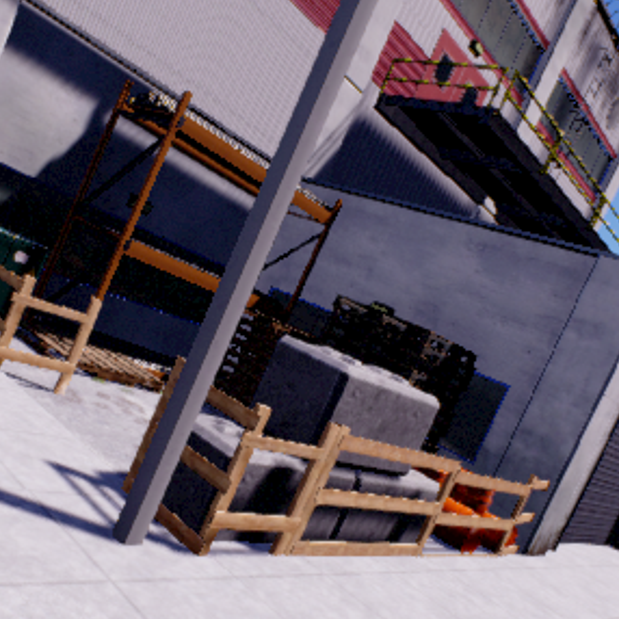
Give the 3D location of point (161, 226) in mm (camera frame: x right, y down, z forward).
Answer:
(-3084, -1658, 14101)

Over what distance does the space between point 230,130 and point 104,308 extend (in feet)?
14.5

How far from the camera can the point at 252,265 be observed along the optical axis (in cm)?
502

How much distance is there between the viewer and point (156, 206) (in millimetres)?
13886

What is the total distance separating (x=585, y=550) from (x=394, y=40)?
40.5 feet

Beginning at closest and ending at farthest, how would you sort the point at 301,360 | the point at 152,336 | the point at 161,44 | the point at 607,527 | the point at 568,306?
the point at 301,360, the point at 568,306, the point at 161,44, the point at 152,336, the point at 607,527

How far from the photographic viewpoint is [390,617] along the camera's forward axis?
593 centimetres

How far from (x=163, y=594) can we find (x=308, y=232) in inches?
466

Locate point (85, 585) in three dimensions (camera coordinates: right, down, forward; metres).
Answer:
(-1.42, 1.75, 4.15)

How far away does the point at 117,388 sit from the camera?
420 inches

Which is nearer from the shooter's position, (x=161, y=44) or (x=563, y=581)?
(x=563, y=581)

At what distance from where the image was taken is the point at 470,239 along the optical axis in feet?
43.7

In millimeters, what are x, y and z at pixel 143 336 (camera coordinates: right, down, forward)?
(-3599, 624, 14605)

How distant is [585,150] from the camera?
26.9 m

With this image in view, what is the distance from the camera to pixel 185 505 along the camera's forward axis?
5.85 m

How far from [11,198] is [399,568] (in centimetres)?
891

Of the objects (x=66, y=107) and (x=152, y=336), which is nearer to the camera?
(x=66, y=107)

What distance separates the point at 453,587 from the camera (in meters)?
7.66

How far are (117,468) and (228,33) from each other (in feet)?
32.4

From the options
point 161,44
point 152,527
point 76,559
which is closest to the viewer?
point 76,559

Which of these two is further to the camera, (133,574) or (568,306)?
(568,306)

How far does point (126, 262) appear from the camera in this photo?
13.9 metres

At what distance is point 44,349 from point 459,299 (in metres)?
7.42
